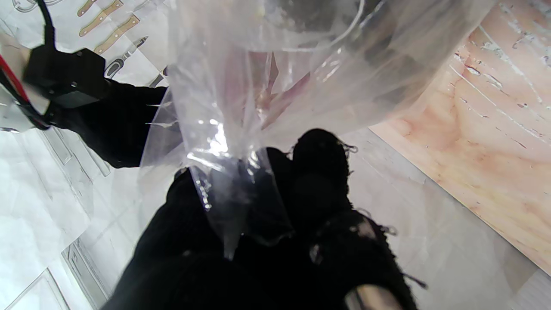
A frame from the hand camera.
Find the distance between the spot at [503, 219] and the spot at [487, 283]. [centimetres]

13.6 cm

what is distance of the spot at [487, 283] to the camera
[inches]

16.4 in

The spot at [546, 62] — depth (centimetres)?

15.0 cm

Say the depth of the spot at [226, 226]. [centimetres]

8.0 cm

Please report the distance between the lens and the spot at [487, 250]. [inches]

16.8 in

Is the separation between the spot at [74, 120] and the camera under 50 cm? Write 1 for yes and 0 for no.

1

